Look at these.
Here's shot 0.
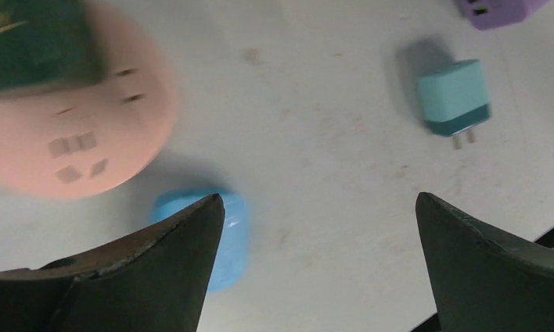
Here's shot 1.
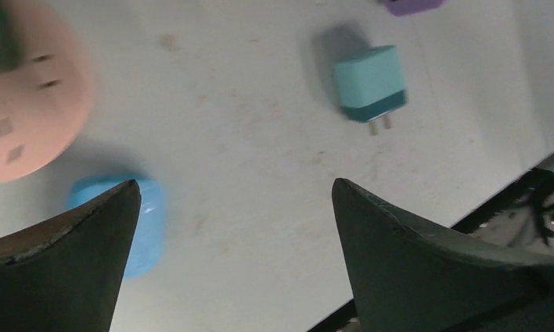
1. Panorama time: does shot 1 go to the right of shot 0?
Yes
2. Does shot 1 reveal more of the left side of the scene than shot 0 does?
No
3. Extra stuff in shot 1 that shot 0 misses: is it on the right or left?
Right
